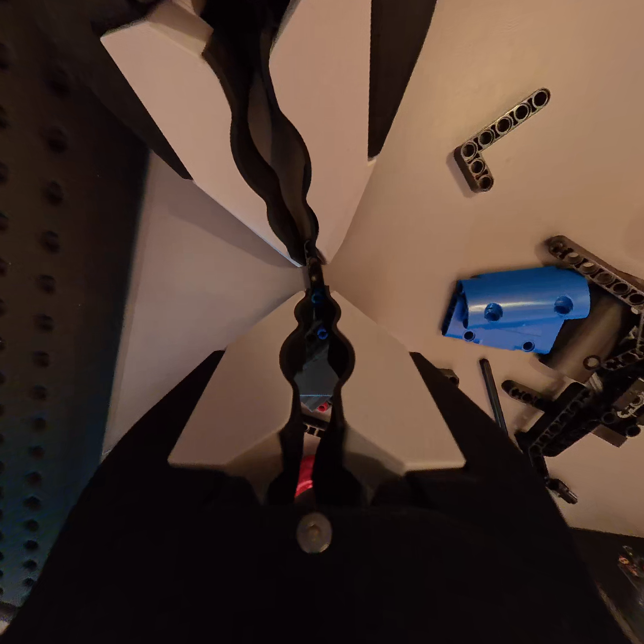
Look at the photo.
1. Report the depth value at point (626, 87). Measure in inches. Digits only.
5.2
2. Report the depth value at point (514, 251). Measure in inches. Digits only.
6.1
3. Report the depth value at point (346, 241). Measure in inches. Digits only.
6.1
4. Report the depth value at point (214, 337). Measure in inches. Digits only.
6.9
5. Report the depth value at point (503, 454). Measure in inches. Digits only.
2.6
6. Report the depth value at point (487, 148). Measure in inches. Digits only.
5.5
